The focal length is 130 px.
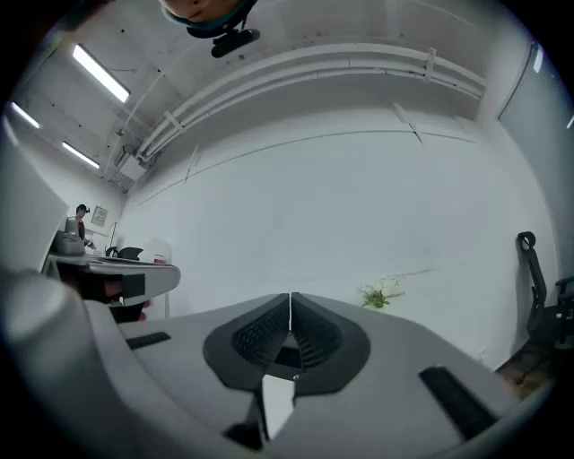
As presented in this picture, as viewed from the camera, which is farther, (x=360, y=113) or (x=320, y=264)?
(x=360, y=113)

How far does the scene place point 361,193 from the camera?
69.6 cm

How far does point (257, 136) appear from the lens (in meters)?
1.105

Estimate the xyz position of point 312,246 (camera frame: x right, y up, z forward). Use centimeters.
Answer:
(12.0, -9.0, 69.0)

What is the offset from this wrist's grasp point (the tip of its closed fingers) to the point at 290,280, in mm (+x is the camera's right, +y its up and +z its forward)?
(11, -211, 563)

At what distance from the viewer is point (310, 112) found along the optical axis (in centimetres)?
104.0

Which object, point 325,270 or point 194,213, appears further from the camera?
point 194,213

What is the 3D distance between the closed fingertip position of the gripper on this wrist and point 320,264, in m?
0.582

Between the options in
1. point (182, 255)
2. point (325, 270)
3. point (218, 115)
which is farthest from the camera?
point (218, 115)

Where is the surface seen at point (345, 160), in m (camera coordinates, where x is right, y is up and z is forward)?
(0.363, 0.438, 0.784)

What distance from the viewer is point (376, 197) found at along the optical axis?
2.181ft

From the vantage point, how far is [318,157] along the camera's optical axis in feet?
2.776

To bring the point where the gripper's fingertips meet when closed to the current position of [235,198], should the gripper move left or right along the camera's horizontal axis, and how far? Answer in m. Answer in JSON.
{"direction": "left", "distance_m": 0.386}

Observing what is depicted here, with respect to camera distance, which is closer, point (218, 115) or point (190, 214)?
point (190, 214)

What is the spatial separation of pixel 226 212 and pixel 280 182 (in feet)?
1.444

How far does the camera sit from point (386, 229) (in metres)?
0.606

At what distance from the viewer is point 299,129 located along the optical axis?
99.2cm

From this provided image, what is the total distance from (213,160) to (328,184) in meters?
1.177

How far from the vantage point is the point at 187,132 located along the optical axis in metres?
1.791

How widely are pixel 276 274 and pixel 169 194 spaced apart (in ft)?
5.390

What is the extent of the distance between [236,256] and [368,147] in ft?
3.717

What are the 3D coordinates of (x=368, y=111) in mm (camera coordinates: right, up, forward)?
(704, 1049, 882)

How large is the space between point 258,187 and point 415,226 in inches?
38.52

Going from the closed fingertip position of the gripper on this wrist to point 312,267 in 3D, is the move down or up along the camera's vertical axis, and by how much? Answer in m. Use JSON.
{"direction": "down", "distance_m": 0.141}

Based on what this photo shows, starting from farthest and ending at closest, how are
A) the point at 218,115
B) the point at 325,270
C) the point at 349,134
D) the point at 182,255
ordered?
the point at 218,115 → the point at 182,255 → the point at 349,134 → the point at 325,270

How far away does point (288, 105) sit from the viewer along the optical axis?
1171 mm

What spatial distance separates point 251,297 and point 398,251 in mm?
809
